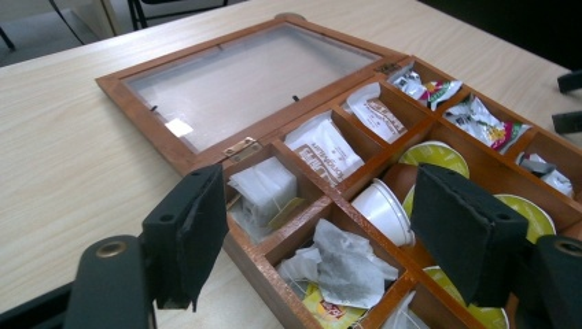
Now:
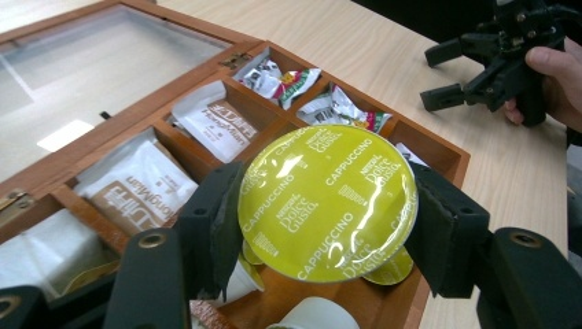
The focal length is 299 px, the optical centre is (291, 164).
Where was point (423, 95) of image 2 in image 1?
[555, 117]
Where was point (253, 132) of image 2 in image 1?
[401, 126]
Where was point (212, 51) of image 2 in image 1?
[364, 61]
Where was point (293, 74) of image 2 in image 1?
[434, 84]
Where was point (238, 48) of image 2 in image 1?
[388, 59]
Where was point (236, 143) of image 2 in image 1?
[390, 132]
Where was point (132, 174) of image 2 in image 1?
[315, 142]
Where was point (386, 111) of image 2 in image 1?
[524, 123]
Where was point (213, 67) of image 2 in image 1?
[370, 72]
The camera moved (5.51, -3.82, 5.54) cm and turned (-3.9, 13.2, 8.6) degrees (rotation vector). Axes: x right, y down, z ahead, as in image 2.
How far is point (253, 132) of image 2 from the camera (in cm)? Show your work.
Match in image 1: (401, 126)
Lens distortion: small
With the camera's turn undone = (401, 126) rotated by (3.9, -13.2, -8.6) degrees = (321, 97)
Shift in x = 321 - 253 = 68 px
Pixels from centre = 321 - 291 = 30 px
Depth = (focal length · move right - pixels from centre · move ahead) / shift = (299 · 5.51 - 30 · 5.54) / 68 = (1647.49 - 166.2) / 68 = 1481.29 / 68 = 21.8 cm
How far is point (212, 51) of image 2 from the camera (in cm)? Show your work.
Match in image 1: (364, 61)
Lens distortion: small
With the camera's turn undone = (364, 61) rotated by (3.9, -13.2, -8.6) degrees = (277, 36)
Shift in x = 277 - 212 = 65 px
Pixels from centre = 277 - 291 = -14 px
Depth = (focal length · move right - pixels from centre · move ahead) / shift = (299 · 5.51 - (-14) · 5.54) / 65 = (1647.49 - (-77.56)) / 65 = 1725.05 / 65 = 26.5 cm
